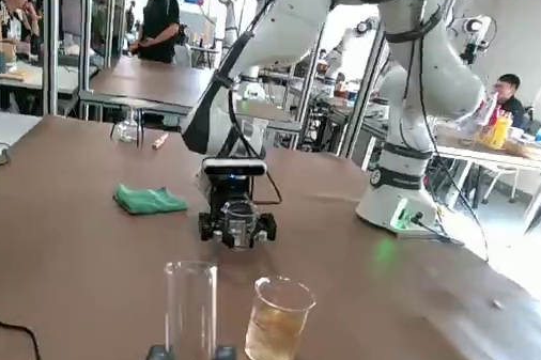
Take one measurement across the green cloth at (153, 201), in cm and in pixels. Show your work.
True span ≈ 16.5 cm
Edges: (113, 197), (186, 205)
Apparent span = sqrt((186 - 113)^2 + (205 - 197)^2) = 73 px
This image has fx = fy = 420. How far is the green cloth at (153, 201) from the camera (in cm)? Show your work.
Distance = focal length * true span / apparent span = 420 * 16.5 / 73 = 94.9 cm
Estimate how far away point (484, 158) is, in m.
2.551
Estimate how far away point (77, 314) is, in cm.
56.6
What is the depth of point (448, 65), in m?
0.849
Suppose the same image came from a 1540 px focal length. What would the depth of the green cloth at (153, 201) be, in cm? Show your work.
Distance = focal length * true span / apparent span = 1540 * 16.5 / 73 = 348.1 cm
